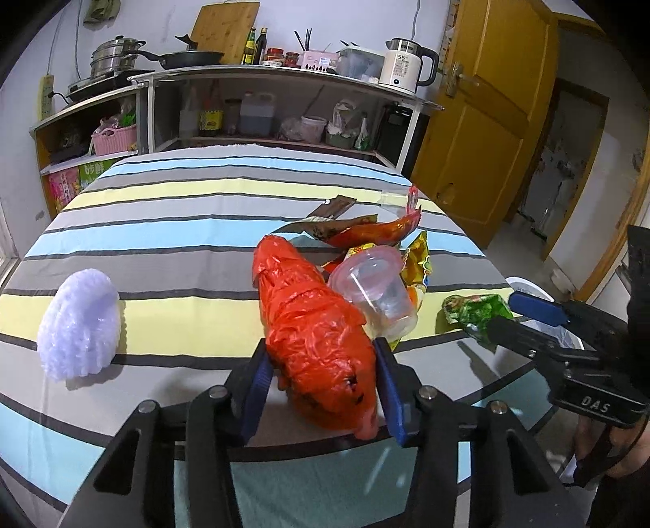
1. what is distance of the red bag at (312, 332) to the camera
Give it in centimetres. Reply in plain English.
The red bag at (312, 332) lies at roughly 9.8 centimetres from the camera.
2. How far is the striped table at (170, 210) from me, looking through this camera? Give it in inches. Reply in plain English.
In camera coordinates, the striped table at (170, 210) has a depth of 8.7 inches.
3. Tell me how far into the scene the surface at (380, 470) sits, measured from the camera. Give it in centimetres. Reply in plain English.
The depth of the surface at (380, 470) is 9.4 centimetres.
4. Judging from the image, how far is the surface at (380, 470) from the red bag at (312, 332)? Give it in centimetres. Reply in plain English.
Straight-line distance, the surface at (380, 470) to the red bag at (312, 332): 8.0 centimetres.
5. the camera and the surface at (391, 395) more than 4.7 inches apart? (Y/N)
N
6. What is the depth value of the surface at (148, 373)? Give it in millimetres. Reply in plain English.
The surface at (148, 373) lies at roughly 106 millimetres from the camera.
